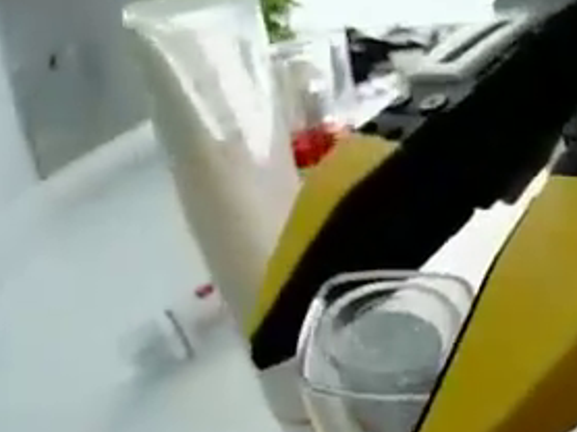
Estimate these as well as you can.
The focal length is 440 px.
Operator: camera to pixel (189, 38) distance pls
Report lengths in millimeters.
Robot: Close to 110 mm.
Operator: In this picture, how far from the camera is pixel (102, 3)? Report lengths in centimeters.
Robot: Maybe 236.4 cm.
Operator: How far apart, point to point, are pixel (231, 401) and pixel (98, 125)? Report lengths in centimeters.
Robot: Straight line: 292.9 cm.
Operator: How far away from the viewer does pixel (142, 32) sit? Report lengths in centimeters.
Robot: Looks like 9.7 cm.
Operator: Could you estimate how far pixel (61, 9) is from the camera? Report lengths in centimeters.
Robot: Depth: 245.3 cm.
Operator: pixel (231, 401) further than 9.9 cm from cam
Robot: yes
